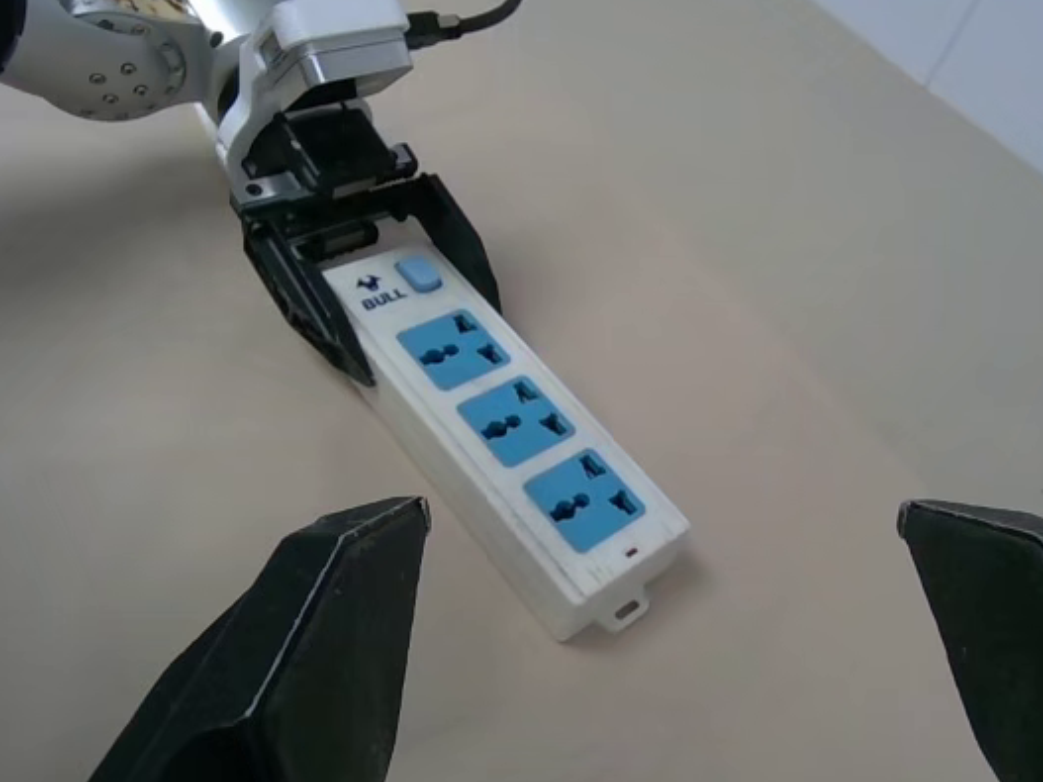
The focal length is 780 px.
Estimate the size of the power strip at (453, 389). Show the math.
Real size ≈ 18.5 cm
Endpoints: (343, 266), (646, 606)
Size in pixels = sqrt((646 - 343)^2 + (606 - 266)^2) = 455 px
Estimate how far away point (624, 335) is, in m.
0.395
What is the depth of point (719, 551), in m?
0.333
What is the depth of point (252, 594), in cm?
6.9
